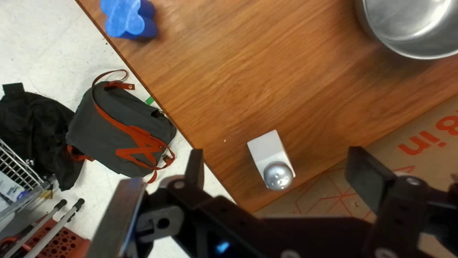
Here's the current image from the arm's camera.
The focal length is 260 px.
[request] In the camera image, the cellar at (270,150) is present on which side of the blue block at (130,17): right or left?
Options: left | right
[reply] right
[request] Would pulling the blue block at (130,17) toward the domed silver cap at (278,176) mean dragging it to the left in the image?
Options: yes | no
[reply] no
